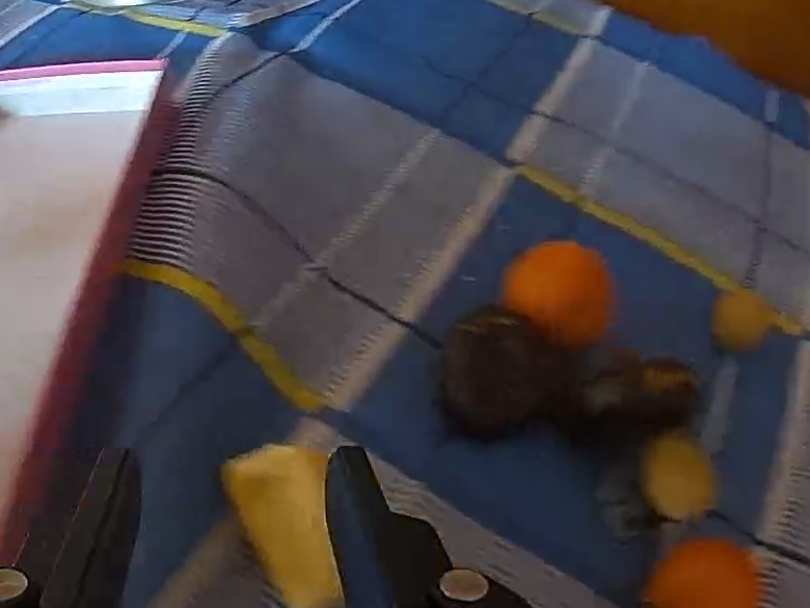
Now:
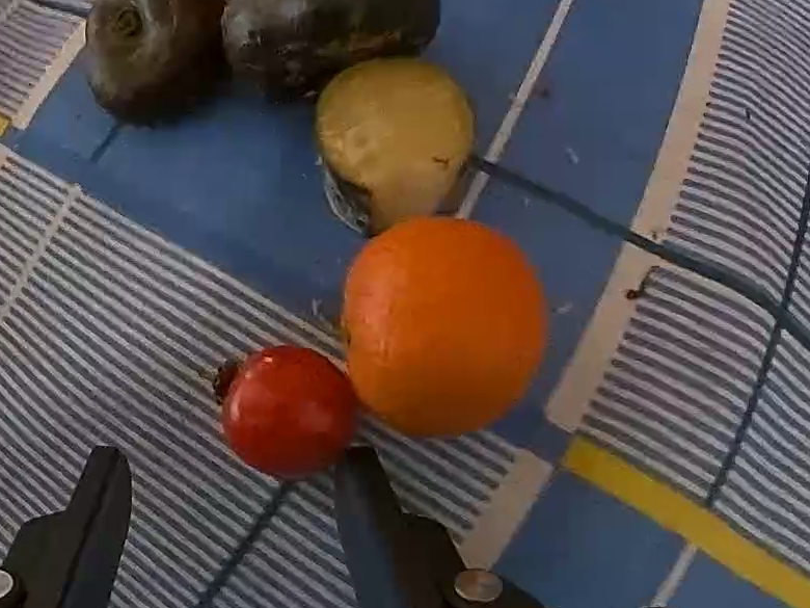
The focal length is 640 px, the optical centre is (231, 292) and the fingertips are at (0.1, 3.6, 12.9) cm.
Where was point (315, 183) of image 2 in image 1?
[602, 507]
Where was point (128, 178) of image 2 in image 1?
[465, 482]
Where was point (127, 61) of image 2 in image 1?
[495, 395]
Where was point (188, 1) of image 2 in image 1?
[549, 362]
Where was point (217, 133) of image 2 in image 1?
[532, 457]
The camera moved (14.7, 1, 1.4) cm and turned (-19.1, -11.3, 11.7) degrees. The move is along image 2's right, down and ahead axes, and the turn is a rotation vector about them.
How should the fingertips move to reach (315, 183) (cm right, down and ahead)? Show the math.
In image 1: (602, 507)
Lens distortion: too large to triangulate
Depth ≈ 14.9 cm
Right of the camera = (x − centre x) × depth / focal length = (315 − 231) × 14.9 / 640 = 2.0 cm
Down from the camera = (y − centre y) × depth / focal length = (183 − 292) × 14.9 / 640 = -2.5 cm
Offset = (right, down, depth) − fingertips = (2.0, -2.5, 14.9) − (0.1, 3.6, 12.9) = (1.9, -6.1, 2.0) cm
Between the fingers? no
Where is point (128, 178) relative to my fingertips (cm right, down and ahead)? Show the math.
In image 1: (465, 482)
Lens distortion: large, but it mostly cancels out here
Corrected for the turn = (465, 482) rotated by (19.1, 11.3, -11.7) degrees = (626, 204)
Parallax in x = 626 − 128 = 498 px
Pixels from centre = 626 − 231 = 395 px
Depth = (focal length × move right − pixels from centre × move ahead) / parallax = (640 × 14.7 − 395 × 1.4) / 498 = (9408 − 553) / 498 = 8855 / 498 = 17.8 cm
Right of the camera = (x − centre x) × depth / focal length = (128 − 231) × 17.8 / 640 = -2.9 cm
Down from the camera = (y − centre y) × depth / focal length = (178 − 292) × 17.8 / 640 = -3.2 cm
Offset = (right, down, depth) − fingertips = (-2.9, -3.2, 17.8) − (0.1, 3.6, 12.9) = (-3.0, -6.8, 4.9) cm
Between the fingers? no
